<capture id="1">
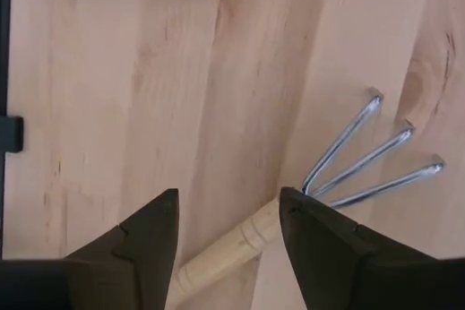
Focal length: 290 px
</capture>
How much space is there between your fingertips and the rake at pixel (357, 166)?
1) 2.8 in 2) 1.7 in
1

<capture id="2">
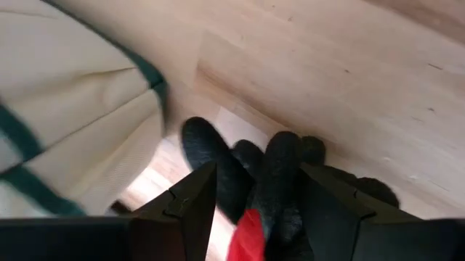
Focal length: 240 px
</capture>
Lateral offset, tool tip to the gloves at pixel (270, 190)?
right: 0.2 in

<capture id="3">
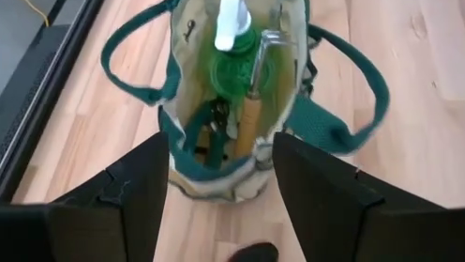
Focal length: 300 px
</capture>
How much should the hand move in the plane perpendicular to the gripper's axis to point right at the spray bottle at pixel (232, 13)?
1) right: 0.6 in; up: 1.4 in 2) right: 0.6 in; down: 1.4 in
1

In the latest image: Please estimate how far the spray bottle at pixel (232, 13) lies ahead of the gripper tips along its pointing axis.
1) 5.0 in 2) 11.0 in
1

